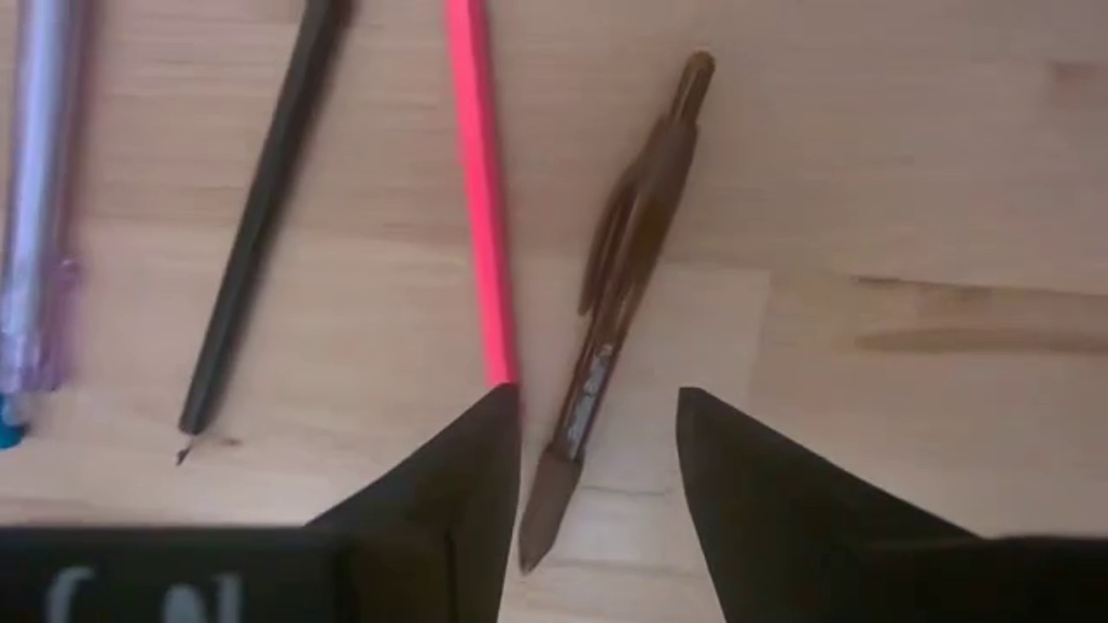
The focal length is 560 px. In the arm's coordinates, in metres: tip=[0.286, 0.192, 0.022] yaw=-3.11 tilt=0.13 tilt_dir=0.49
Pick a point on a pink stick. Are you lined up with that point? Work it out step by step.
Pink stick: at (480, 191)
Spot straight below the gripper: (612, 341)
Gap right in the picture ~ -0.031 m
Gap up in the picture ~ 0.035 m
Picture right, in the arm's axes = (cos(yaw), sin(yaw)) = (cos(-3.11), sin(-3.11)) = (-1.000, -0.032)
Picture up, in the arm's axes = (-sin(yaw), cos(yaw)) = (0.032, -1.000)
Move = gap right * picture right + gap up * picture up = -0.031 * (-1.000, -0.032) + 0.035 * (0.032, -1.000) = (0.032, -0.034) m
Target = tip + move = (0.286, 0.192) + (0.032, -0.034) = (0.318, 0.158) m
Length of the move = sqrt(0.032**2 + (-0.034)**2) = 0.047 m
Lined up (within 0.02 m)? 0.047 >= 0.02, so no
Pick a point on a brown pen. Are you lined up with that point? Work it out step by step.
Brown pen: at (610, 303)
Spot straight below the gripper: (612, 341)
Gap right in the picture ~ -0.002 m
Gap up in the picture ~ 0.010 m
Picture right, in the arm's axes = (cos(yaw), sin(yaw)) = (cos(-3.11), sin(-3.11)) = (-1.000, -0.032)
Picture up, in the arm's axes = (-sin(yaw), cos(yaw)) = (0.032, -1.000)
Move = gap right * picture right + gap up * picture up = -0.002 * (-1.000, -0.032) + 0.010 * (0.032, -1.000) = (0.002, -0.010) m
Target = tip + move = (0.286, 0.192) + (0.002, -0.010) = (0.288, 0.182) m
Length of the move = sqrt(0.002**2 + (-0.010)**2) = 0.010 m
Lined up (within 0.02 m)? 0.010 < 0.02, so yes
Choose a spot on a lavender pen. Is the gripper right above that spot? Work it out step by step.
Lavender pen: at (37, 191)
Spot straight below the gripper: (612, 341)
Gap right in the picture ~ -0.140 m
Gap up in the picture ~ 0.033 m
Picture right, in the arm's axes = (cos(yaw), sin(yaw)) = (cos(-3.11), sin(-3.11)) = (-1.000, -0.032)
Picture up, in the arm's axes = (-sin(yaw), cos(yaw)) = (0.032, -1.000)
Move = gap right * picture right + gap up * picture up = -0.140 * (-1.000, -0.032) + 0.033 * (0.032, -1.000) = (0.141, -0.029) m
Target = tip + move = (0.286, 0.192) + (0.141, -0.029) = (0.427, 0.163) m
Length of the move = sqrt(0.141**2 + (-0.029)**2) = 0.144 m
Lined up (within 0.02 m)? 0.144 >= 0.02, so no
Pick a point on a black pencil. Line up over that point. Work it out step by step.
Black pencil: at (260, 206)
Spot straight below the gripper: (612, 341)
Gap right in the picture ~ -0.085 m
Gap up in the picture ~ 0.031 m
Picture right, in the arm's axes = (cos(yaw), sin(yaw)) = (cos(-3.11), sin(-3.11)) = (-1.000, -0.032)
Picture up, in the arm's axes = (-sin(yaw), cos(yaw)) = (0.032, -1.000)
Move = gap right * picture right + gap up * picture up = -0.085 * (-1.000, -0.032) + 0.031 * (0.032, -1.000) = (0.086, -0.028) m
Target = tip + move = (0.286, 0.192) + (0.086, -0.028) = (0.372, 0.164) m
Length of the move = sqrt(0.086**2 + (-0.028)**2) = 0.090 m
Lined up already (within 0.02 m)? 0.090 >= 0.02, so no
